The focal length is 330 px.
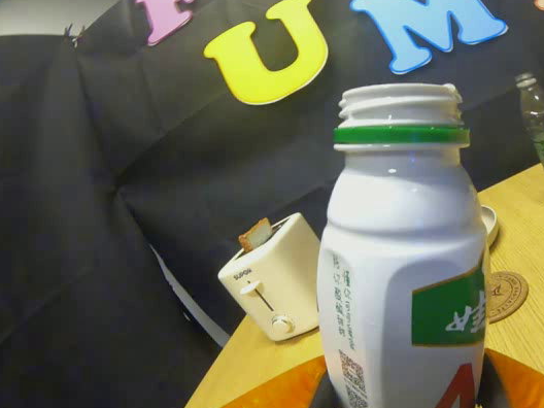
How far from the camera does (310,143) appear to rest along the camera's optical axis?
799 millimetres

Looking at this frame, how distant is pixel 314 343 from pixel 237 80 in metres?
0.724

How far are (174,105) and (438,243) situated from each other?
948 millimetres

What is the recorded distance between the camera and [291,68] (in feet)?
2.557

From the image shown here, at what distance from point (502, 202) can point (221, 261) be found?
29.44 inches

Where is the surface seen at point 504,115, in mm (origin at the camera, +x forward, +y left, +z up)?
(623, -530, 257)

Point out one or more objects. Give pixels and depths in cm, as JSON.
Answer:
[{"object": "white juice bottle", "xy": [402, 281], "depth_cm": 7.5}, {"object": "round brown coaster", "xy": [506, 297], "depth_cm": 26.6}, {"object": "white toaster", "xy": [270, 286], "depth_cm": 47.3}]

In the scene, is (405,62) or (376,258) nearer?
(376,258)

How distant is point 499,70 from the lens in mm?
604

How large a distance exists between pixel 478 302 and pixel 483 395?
5.8 cm

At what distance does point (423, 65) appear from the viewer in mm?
671

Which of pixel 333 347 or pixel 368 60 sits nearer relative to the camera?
pixel 333 347

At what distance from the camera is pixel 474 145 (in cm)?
66.4

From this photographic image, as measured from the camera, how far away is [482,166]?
668 millimetres

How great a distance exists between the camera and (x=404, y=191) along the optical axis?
0.255 ft

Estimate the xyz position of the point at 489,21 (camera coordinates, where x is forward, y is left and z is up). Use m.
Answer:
(0.582, -0.477, 0.554)

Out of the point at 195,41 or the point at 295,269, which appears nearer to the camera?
the point at 295,269

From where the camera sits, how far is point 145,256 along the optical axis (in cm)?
92.6
